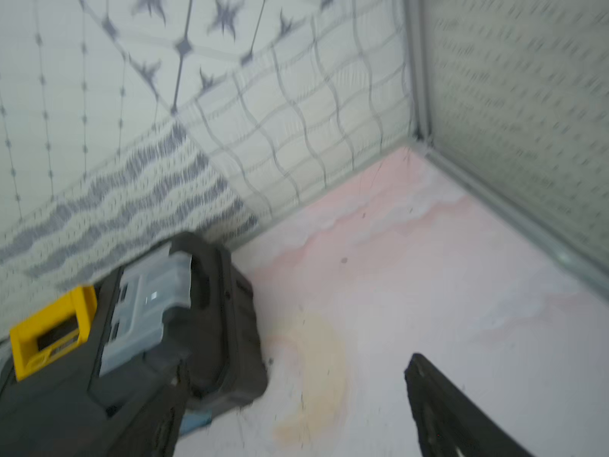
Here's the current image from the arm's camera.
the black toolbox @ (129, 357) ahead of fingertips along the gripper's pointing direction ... 113 millimeters
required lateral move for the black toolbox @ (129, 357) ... left
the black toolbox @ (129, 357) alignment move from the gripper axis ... 168 millimeters to the left, 141 millimeters down
